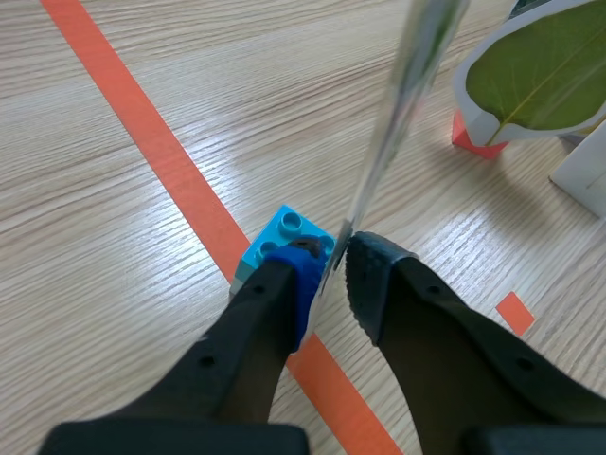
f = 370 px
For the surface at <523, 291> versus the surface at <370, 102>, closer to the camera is the surface at <523, 291>.
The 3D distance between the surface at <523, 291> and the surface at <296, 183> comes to 15.1 cm.
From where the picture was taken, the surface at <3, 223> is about 16.1 cm away.
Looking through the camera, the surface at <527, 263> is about 23.4 cm away.
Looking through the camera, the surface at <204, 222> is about 18.7 cm away.
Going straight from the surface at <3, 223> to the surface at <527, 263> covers 28.4 cm.
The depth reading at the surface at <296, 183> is 21.2 cm.
